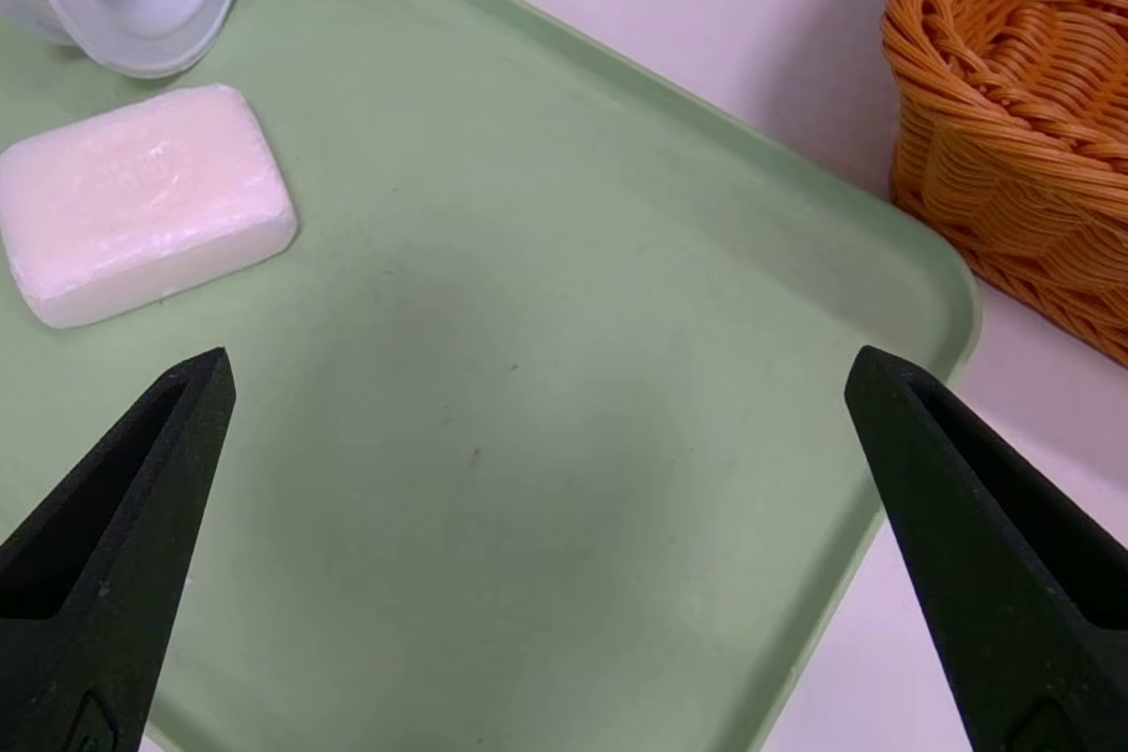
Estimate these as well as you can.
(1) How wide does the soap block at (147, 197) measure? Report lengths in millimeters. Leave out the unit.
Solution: 85
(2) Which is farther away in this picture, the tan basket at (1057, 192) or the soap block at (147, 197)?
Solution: soap block
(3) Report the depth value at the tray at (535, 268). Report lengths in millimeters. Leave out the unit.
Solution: 274
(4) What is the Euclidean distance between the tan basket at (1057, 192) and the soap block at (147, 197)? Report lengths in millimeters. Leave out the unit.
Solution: 251
